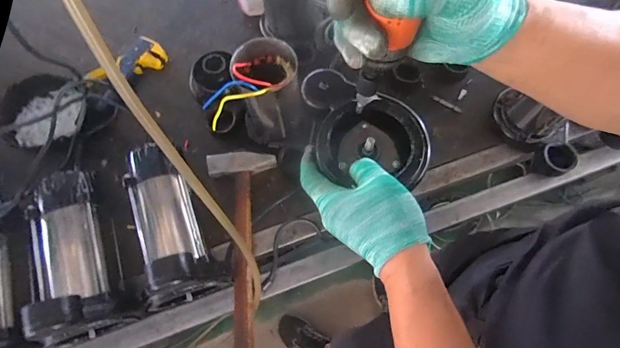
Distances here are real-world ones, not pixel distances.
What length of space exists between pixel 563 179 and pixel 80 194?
75.3 centimetres

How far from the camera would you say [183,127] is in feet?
2.064

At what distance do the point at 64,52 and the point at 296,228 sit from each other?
0.597 m

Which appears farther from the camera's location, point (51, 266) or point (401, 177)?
point (51, 266)

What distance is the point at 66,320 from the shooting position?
0.386 meters

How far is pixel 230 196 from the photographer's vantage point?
61.1cm

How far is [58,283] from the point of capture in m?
0.460

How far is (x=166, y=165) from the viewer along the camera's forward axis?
519 millimetres

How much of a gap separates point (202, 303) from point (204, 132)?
28.9cm

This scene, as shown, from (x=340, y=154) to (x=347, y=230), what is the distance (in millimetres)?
95

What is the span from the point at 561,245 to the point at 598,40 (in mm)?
204

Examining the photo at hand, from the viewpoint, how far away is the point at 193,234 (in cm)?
49.4

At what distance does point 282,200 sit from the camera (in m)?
0.576

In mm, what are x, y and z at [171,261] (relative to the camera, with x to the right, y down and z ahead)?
(-161, 102, 403)

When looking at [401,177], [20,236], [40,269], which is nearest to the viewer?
[401,177]

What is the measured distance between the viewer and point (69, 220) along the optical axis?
19.96 inches

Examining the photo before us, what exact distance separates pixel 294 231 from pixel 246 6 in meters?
0.452

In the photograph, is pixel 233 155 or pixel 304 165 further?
pixel 233 155

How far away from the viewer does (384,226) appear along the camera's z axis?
302mm

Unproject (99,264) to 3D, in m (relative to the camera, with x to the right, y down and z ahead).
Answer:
(-0.294, 0.126, 0.484)

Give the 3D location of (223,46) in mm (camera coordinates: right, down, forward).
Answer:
(-172, -254, 694)

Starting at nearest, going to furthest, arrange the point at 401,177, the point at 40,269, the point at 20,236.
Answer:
1. the point at 401,177
2. the point at 40,269
3. the point at 20,236
